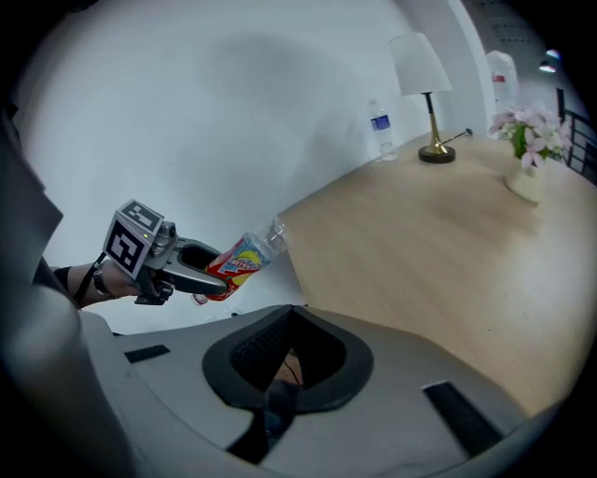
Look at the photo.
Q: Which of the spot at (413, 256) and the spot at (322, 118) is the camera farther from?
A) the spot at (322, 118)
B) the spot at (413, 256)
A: A
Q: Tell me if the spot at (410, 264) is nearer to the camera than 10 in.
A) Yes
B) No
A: A
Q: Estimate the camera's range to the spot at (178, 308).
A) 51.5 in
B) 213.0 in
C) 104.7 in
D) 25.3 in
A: D
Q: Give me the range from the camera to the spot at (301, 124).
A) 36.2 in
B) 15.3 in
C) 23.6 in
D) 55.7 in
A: B
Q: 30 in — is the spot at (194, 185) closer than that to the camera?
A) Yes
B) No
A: A
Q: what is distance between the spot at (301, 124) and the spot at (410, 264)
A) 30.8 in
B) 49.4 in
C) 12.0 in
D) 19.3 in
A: D
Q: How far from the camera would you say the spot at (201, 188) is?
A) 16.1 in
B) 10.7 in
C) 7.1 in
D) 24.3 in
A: A
